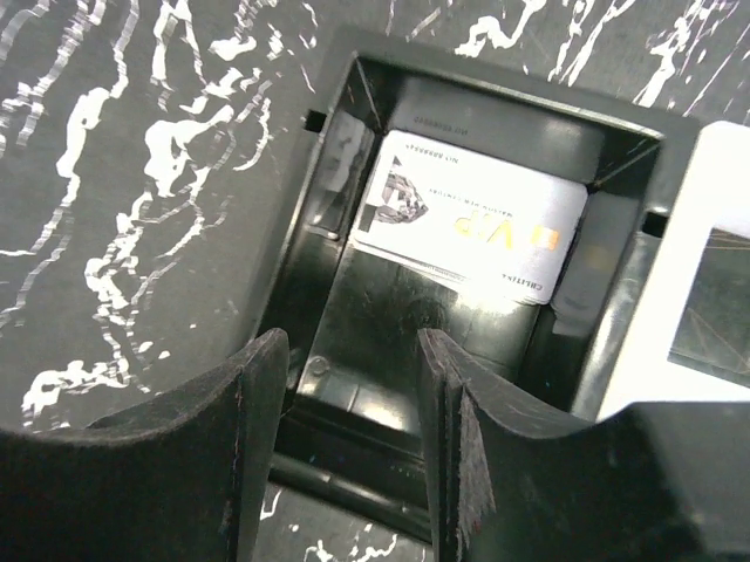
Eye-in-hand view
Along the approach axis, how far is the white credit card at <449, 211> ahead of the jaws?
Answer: 2.9 inches
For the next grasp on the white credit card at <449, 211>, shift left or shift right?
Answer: right
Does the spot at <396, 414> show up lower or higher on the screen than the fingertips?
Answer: lower
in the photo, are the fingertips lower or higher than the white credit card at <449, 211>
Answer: lower
